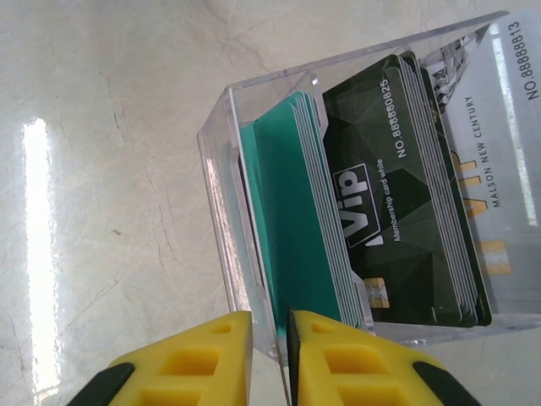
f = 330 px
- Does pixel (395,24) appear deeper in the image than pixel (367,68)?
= yes
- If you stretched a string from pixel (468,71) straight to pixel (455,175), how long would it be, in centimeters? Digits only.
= 4
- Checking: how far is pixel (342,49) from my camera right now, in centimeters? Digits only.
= 17
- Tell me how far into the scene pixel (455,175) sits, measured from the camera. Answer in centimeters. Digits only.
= 10
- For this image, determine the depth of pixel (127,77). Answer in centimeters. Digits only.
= 17
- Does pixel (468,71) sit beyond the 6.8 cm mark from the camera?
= yes
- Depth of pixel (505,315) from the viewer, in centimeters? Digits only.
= 11
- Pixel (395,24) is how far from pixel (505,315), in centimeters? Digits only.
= 15
